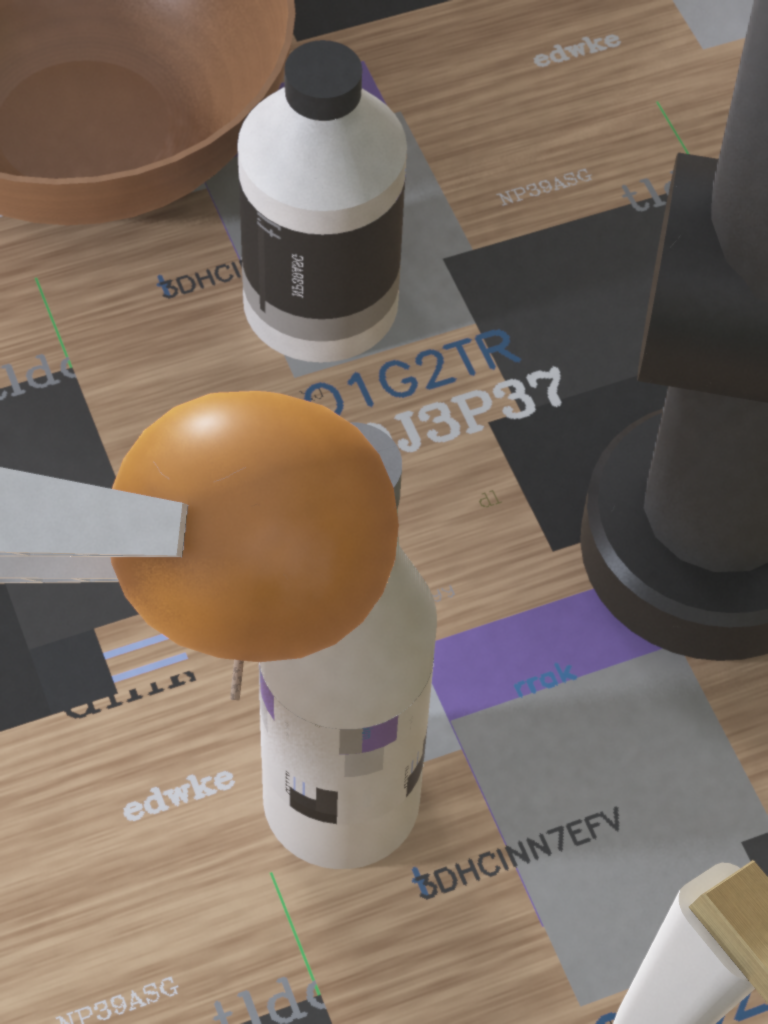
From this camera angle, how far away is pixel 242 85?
1.063 meters

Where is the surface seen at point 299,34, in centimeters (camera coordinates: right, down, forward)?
(-4.0, -22.6, 111.6)

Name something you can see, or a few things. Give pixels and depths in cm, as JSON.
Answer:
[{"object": "bottle", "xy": [321, 209], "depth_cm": 92.8}]

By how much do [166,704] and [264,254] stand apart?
18.9 cm

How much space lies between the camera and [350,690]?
77.0cm

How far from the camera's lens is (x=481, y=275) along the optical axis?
3.418 ft

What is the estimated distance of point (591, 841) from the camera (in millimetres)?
897

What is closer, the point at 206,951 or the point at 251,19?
the point at 206,951

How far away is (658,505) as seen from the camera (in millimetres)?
916

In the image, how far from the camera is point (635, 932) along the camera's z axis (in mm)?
878

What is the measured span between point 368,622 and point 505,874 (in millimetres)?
177

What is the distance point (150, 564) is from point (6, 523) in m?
0.037

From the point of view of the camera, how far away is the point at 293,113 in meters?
0.919

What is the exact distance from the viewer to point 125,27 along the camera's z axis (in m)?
1.101

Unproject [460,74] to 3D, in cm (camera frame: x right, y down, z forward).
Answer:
(3.6, -20.5, 110.5)

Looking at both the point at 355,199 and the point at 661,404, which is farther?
the point at 661,404

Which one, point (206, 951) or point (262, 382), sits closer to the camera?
point (206, 951)

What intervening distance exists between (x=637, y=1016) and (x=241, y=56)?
649 mm
